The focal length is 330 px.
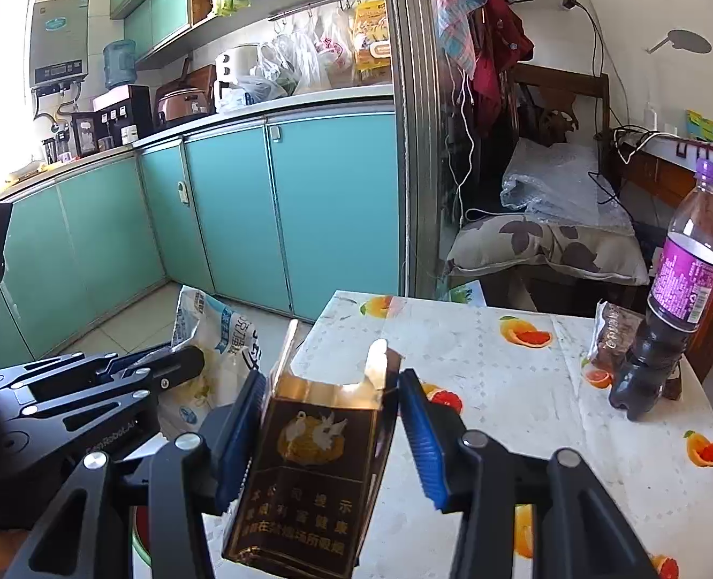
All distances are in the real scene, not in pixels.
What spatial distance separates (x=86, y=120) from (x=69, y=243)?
0.738m

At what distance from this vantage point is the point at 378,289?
94.1 cm

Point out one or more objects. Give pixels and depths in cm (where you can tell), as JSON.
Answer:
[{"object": "brown wrapper", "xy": [613, 333], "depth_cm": 29.5}, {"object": "purple-labelled drink bottle", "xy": [677, 301]}, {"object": "opened dark brown cigarette pack", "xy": [313, 483], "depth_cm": 8.6}, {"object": "table", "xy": [522, 403], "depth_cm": 27.3}]

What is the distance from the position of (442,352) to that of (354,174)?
1.944 ft

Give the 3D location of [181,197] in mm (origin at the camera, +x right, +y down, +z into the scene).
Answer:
(-677, -364, 1123)

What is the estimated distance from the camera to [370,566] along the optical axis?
0.518ft

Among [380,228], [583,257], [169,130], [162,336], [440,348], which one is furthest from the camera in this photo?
[162,336]

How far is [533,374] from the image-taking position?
0.304m

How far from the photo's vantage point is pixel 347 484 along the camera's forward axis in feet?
0.280

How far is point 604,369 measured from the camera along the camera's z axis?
29.0cm

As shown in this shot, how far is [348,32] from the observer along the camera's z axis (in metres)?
0.989

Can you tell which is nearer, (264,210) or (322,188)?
(322,188)

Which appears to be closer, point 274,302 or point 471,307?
point 471,307

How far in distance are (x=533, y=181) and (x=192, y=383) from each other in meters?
0.750

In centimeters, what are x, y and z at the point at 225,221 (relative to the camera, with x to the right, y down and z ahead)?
(-46.6, -24.5, 109.8)

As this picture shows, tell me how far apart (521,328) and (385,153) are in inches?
21.33

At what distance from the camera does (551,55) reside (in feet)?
2.536

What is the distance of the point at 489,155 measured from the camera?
0.921 metres
